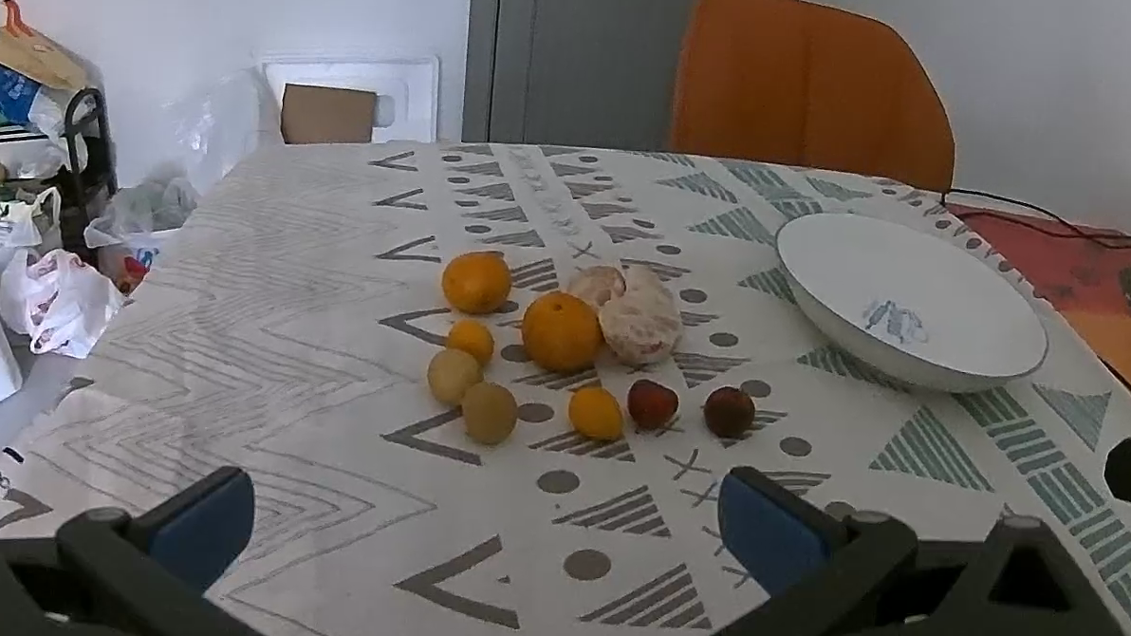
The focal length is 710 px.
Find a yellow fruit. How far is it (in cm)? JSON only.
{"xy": [594, 415], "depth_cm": 31.9}
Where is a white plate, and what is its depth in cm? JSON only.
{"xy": [895, 294], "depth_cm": 45.2}
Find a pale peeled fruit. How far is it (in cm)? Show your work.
Location: (641, 325)
Opposite edges: (620, 296), (667, 353)
Apparent span = √((667 − 620)² + (353 − 296)²) = 74 px
Physical span ≈ 4.1 cm
Distance = focal length × physical span ÷ apparent span = 710 × 4.1 ÷ 74 = 39.3 cm
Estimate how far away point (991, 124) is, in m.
1.038
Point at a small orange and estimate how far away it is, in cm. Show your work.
Location: (473, 282)
Opposite edges: (441, 282), (510, 282)
Apparent span = 510 − 441 = 69 px
Physical span ≈ 3.9 cm
Distance = focal length × physical span ÷ apparent span = 710 × 3.9 ÷ 69 = 40.1 cm
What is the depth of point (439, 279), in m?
0.428
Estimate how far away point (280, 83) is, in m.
1.692
